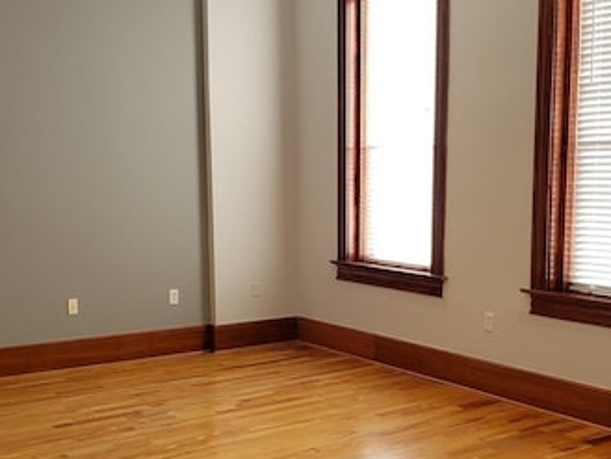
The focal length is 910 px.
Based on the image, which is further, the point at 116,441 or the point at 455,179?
the point at 455,179

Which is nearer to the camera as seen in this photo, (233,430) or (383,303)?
(233,430)

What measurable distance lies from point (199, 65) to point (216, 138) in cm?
51

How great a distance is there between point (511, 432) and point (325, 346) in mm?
2268

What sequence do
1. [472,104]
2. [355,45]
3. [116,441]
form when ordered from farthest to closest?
[355,45], [472,104], [116,441]

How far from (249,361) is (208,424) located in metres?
1.51

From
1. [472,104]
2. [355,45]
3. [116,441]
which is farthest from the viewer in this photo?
[355,45]

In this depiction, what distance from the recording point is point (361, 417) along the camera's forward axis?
469 centimetres

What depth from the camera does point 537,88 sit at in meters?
4.74

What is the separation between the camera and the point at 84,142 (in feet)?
19.5

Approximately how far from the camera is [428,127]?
18.4ft

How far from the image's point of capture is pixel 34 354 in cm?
577

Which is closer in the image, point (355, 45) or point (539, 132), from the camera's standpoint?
point (539, 132)

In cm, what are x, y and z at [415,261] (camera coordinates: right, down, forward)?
(70, 20, 577)

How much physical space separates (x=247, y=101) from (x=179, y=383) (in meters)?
2.11

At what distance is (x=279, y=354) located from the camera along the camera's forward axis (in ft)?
20.8

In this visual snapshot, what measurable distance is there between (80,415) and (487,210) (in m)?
2.47

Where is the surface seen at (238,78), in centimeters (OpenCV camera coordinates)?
(-46, -104, 645)

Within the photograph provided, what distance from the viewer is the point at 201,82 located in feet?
20.9

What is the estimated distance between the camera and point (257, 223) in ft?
21.6

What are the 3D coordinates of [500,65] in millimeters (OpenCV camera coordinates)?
(1065, -889, 4985)

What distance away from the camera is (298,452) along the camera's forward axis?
4118 mm

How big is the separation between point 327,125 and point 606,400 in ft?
9.36
